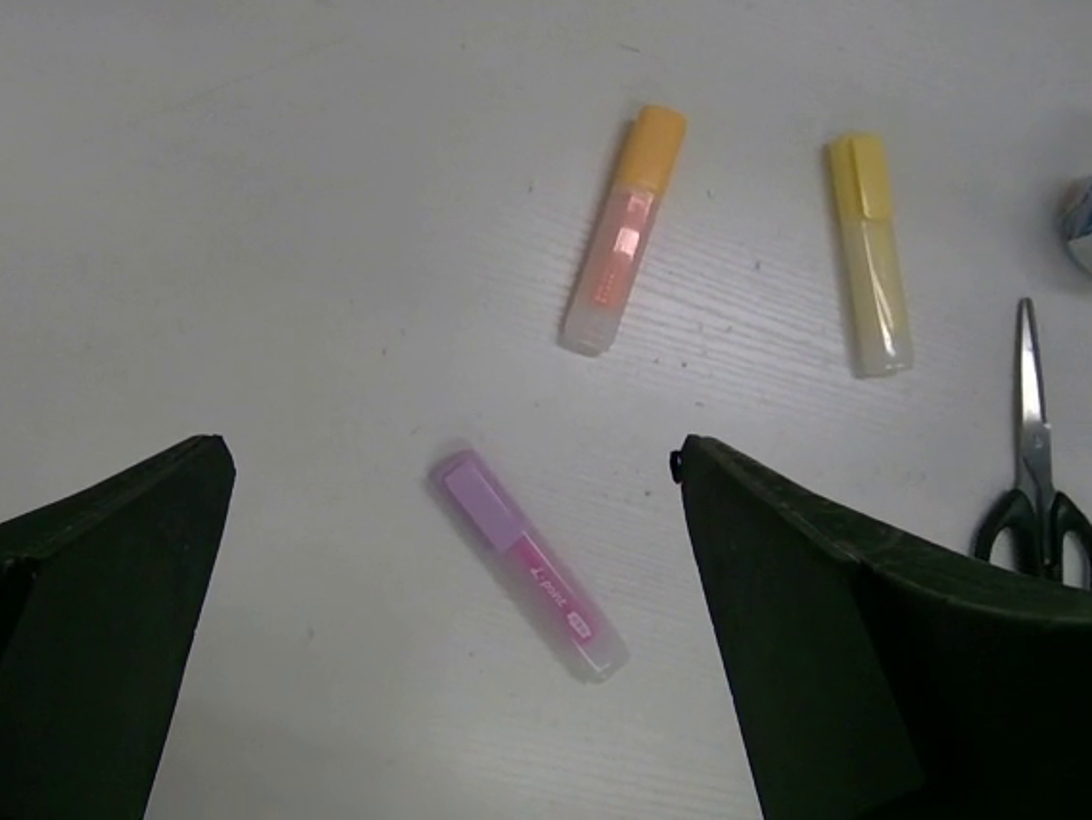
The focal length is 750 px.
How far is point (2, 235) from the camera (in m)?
0.33
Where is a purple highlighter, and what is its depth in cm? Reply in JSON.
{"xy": [463, 475], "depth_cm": 32.5}
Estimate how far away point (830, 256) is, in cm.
36.5
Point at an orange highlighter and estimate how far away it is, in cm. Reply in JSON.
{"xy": [655, 139], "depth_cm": 34.5}
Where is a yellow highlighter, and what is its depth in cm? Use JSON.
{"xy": [854, 156], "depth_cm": 35.6}
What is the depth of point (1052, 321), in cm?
37.3
